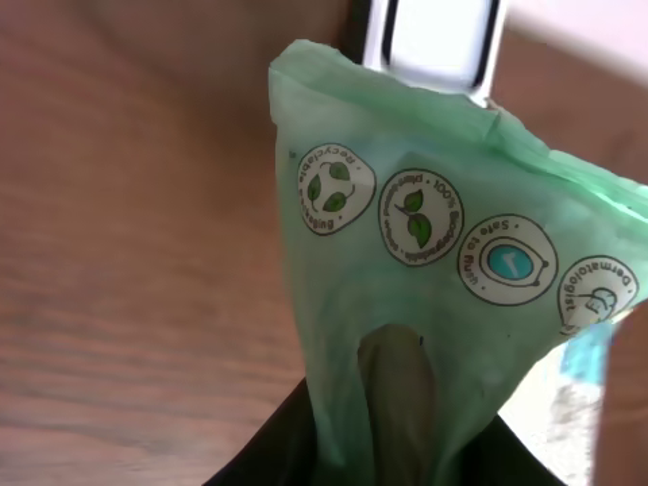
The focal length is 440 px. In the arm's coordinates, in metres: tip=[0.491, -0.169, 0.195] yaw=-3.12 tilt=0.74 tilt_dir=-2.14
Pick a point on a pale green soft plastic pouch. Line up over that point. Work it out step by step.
Pale green soft plastic pouch: pixel (469, 272)
Going straight down, the gripper lands at: (373, 399)
Error right in the image ≈ 0.008 m
Error up in the image ≈ 0.027 m
Image right, in the arm's axes = (cos(yaw), sin(yaw)) = (cos(-3.12), sin(-3.12)) = (-1.000, -0.022)
Image up, in the arm's axes = (-sin(yaw), cos(yaw)) = (0.022, -1.000)
Move = error right × image right + error up × image up = 0.008 × (-1.000, -0.022) + 0.027 × (0.022, -1.000) = (-0.007, -0.027) m
New position = tip + move = (0.491, -0.169) + (-0.007, -0.027) = (0.484, -0.196) m
Distance to move = √((-0.007)² + (-0.027)²) = 0.028 m
Lined up before moving (within 0.02 m)? 0.028 ≥ 0.02, so no
